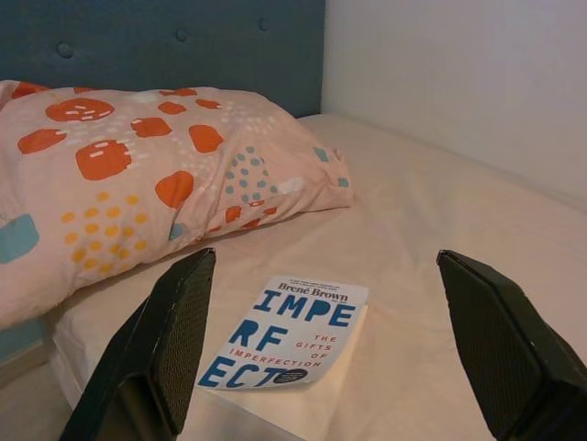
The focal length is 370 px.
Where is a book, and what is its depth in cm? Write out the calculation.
Pixel: (286, 332)
Edges: (243, 318), (347, 370)
Apparent size = sqrt((347 - 243)**2 + (370 - 318)**2) = 116 px
True size ~ 13.6 cm
Depth = focal length * true size / apparent size = 370 * 13.6 / 116 = 43.4 cm
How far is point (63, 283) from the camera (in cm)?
43.4
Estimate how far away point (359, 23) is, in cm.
91.3
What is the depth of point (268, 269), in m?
0.554
